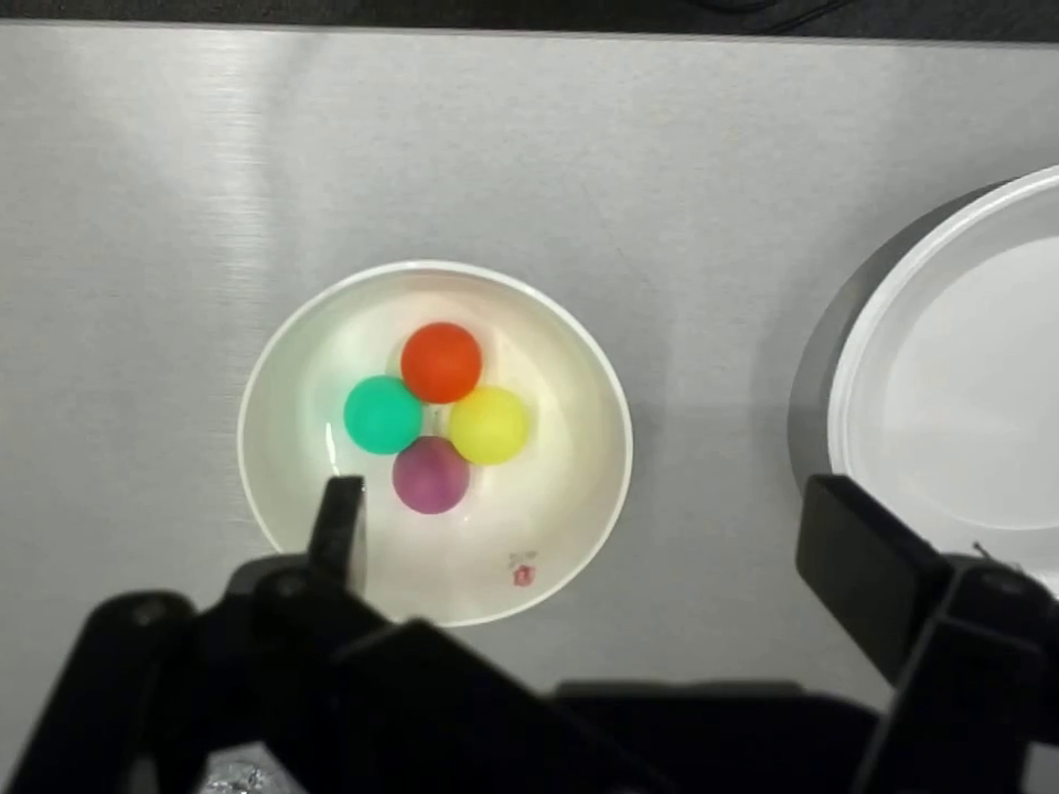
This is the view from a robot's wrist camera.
(1) Can you tell whether the yellow ball at (490,427) is broader than 8 cm?
Solution: no
(2) Does the red ball at (441,362) measure less than 7 cm from side to side?
Solution: yes
(3) How far is the yellow ball at (490,427) from where the picture was taken? In cm, please.
Solution: 38.8
(4) Do you know how wide the green ball at (384,416) is? In cm, please.
Solution: 3.7
(5) How wide does the purple ball at (431,475) measure? In cm, please.
Solution: 3.6
